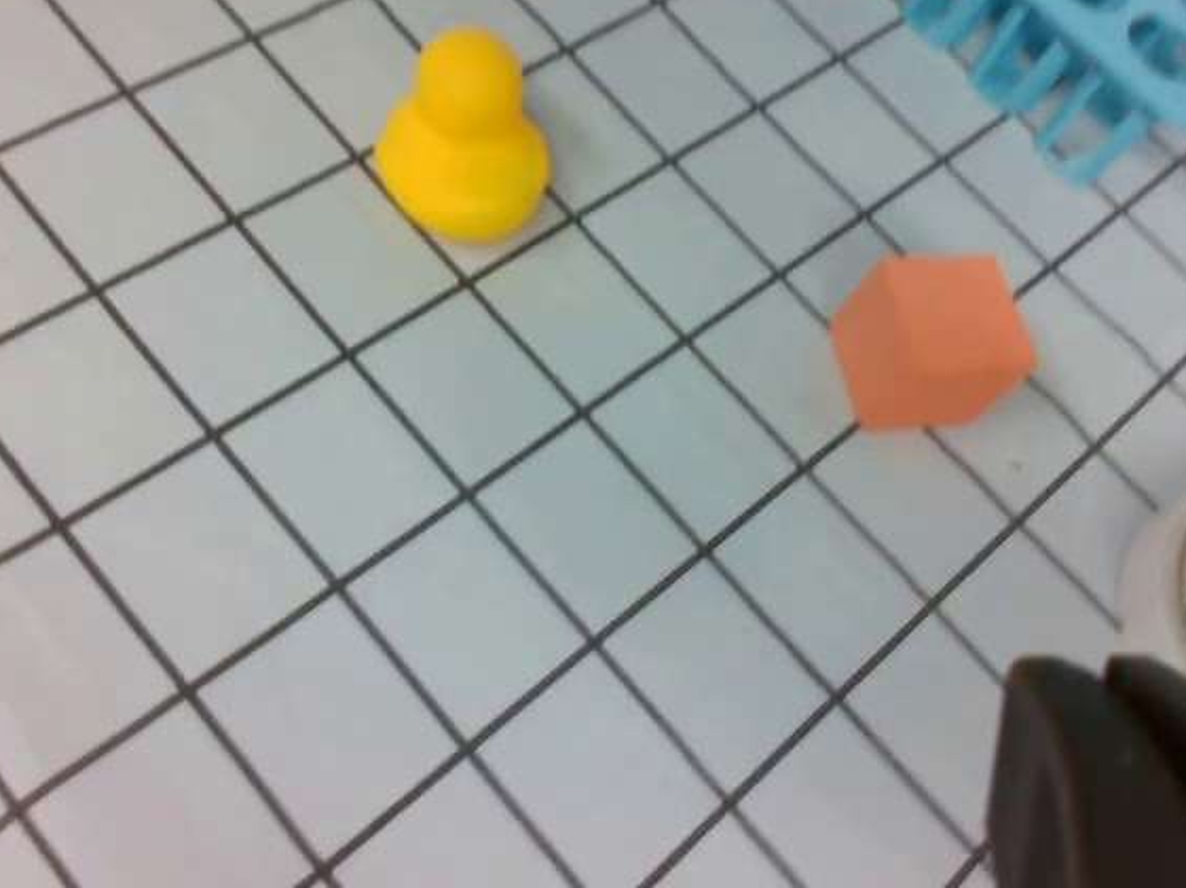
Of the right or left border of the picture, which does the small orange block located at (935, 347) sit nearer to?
right

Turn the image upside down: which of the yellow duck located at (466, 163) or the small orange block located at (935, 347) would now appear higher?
the small orange block

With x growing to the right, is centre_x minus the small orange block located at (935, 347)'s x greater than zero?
no

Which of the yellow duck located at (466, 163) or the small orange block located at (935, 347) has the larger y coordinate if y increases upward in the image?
the yellow duck

